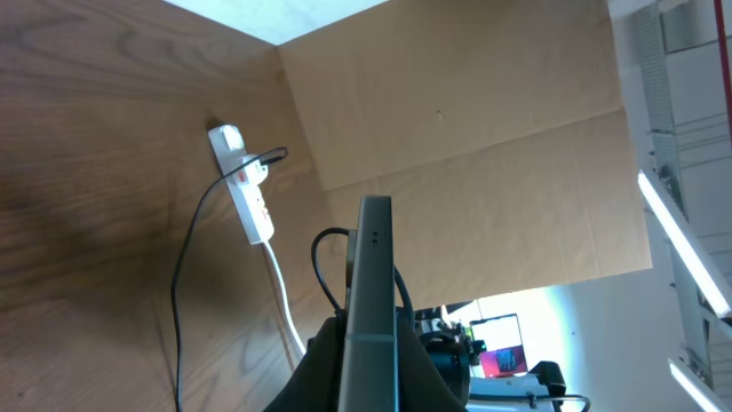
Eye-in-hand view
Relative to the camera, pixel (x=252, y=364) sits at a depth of 57 centimeters.
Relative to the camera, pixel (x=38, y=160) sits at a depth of 34 centimeters.
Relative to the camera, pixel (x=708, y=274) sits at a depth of 257 centimeters.
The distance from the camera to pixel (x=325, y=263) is 94 centimeters.
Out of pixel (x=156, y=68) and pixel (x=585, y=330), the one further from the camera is pixel (x=585, y=330).
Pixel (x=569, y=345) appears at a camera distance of 362 centimeters.
